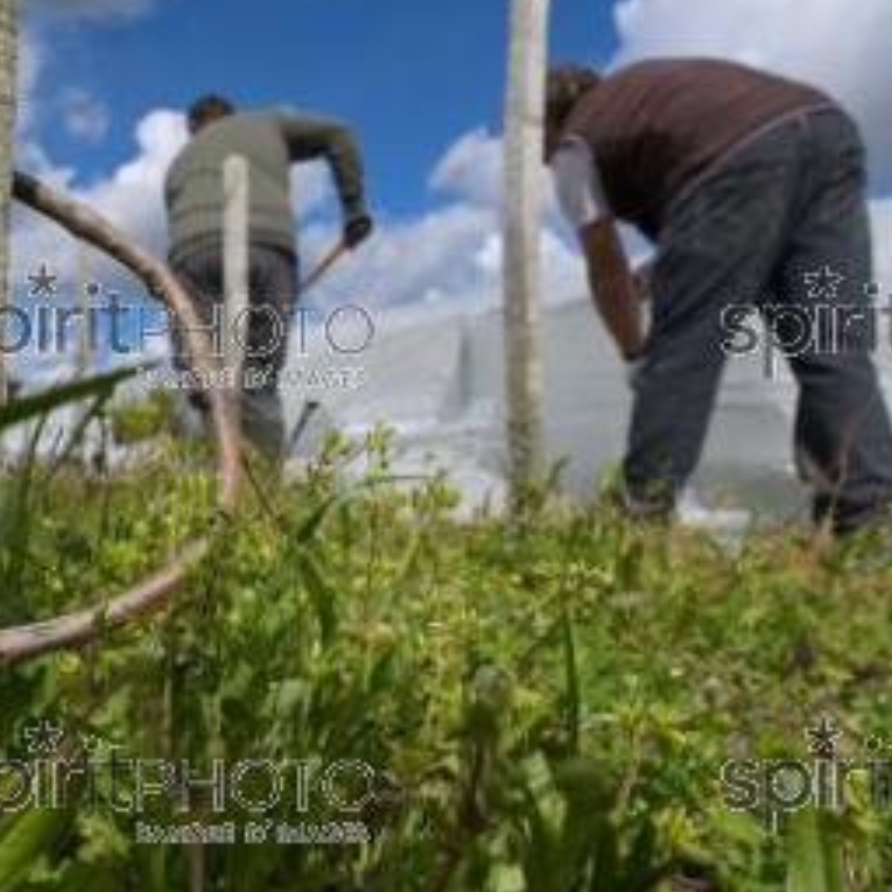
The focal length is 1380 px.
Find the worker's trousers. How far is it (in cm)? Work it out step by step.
Position in the image: (792, 295)
Edge pixels: (785, 120), (813, 515)
Size in the image = sqrt((813 - 785)^2 + (515 - 120)^2) = 396 px
True size: about 85.8 cm
Distance from the camera = focal length * true size / size in the image = 1380 * 85.8 / 396 = 299.0 cm
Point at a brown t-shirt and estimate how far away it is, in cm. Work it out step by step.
Position in the image: (676, 127)
Edge pixels: (596, 159), (816, 89)
Size in the image = sqrt((816 - 596)^2 + (159 - 89)^2) = 231 px
True size: about 53.1 cm
Distance from the camera = focal length * true size / size in the image = 1380 * 53.1 / 231 = 317.2 cm
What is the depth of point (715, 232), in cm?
300.2
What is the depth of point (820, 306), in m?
2.99
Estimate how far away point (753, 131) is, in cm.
300.6
